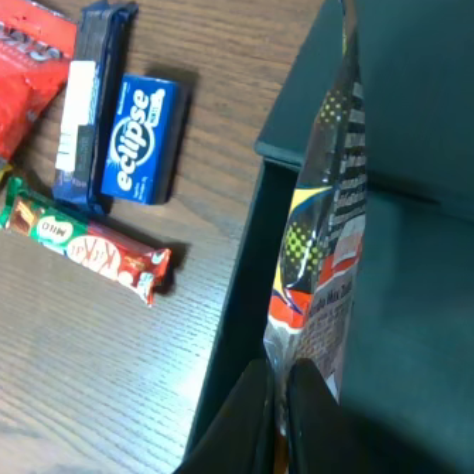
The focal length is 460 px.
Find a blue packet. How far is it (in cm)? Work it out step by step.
Position in the image: (143, 140)
Endpoints: (131, 199), (156, 79)
Apparent size = sqrt((156 - 131)^2 + (199 - 79)^2) = 123 px
True size ≈ 7.5 cm
Distance = focal length * true size / apparent size = 460 * 7.5 / 123 = 28.0 cm
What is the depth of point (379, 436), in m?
0.26
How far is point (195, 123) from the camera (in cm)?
29.6
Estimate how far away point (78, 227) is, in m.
0.30
